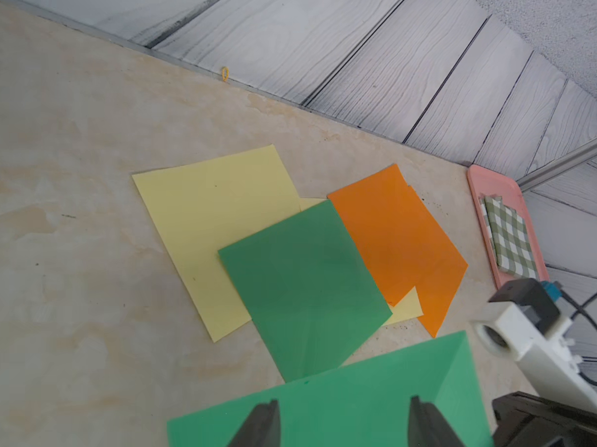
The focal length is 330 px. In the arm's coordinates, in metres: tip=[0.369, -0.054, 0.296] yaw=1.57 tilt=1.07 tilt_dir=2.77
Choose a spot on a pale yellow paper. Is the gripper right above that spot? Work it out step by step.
Pale yellow paper: at (209, 219)
Going straight down, the gripper lands at: (166, 409)
Gap right in the picture ≈ 0.006 m
Gap up in the picture ≈ 0.184 m
Picture right, in the arm's axes = (cos(yaw), sin(yaw)) = (cos(1.57), sin(1.57)) = (0.001, 1.000)
Picture up, in the arm's axes = (-sin(yaw), cos(yaw)) = (-1.000, 0.001)
Move = gap right × picture right + gap up × picture up = 0.006 × (0.001, 1.000) + 0.184 × (-1.000, 0.001) = (-0.184, 0.006) m
Goal = tip + move = (0.369, -0.054) + (-0.184, 0.006) = (0.185, -0.048) m
Length of the move = √((-0.184)² + 0.006²) = 0.184 m
Lined up (within 0.02 m)? 0.184 ≥ 0.02, so no
